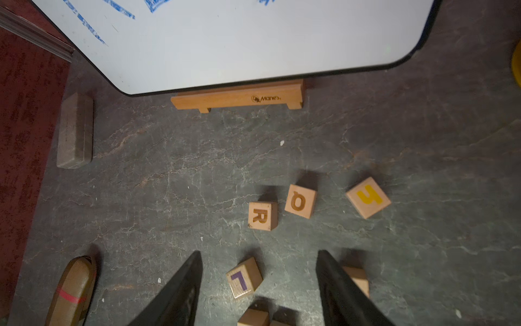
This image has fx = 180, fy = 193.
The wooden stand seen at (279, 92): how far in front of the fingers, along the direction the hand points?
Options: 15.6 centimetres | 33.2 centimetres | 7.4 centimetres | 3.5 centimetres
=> 15.6 centimetres
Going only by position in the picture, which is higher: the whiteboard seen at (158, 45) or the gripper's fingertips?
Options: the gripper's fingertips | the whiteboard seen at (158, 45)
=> the whiteboard seen at (158, 45)
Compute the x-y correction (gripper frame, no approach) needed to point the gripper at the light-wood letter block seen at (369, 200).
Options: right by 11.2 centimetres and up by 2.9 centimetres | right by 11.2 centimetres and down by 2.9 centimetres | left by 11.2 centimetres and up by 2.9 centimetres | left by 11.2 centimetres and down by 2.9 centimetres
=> right by 11.2 centimetres and down by 2.9 centimetres
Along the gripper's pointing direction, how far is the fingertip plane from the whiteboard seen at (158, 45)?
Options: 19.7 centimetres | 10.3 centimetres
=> 19.7 centimetres
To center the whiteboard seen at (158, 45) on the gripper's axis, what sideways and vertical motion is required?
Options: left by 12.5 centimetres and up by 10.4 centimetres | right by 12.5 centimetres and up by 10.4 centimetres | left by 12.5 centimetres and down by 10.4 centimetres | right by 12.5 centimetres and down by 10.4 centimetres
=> left by 12.5 centimetres and up by 10.4 centimetres
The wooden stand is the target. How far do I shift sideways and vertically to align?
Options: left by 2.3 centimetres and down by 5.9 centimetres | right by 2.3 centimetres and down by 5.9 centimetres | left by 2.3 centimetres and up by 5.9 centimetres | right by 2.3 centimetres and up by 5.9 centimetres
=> right by 2.3 centimetres and up by 5.9 centimetres
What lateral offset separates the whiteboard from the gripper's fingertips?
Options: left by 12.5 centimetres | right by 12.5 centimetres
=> left by 12.5 centimetres
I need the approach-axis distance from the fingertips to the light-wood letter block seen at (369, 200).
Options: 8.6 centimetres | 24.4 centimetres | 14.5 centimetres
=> 8.6 centimetres
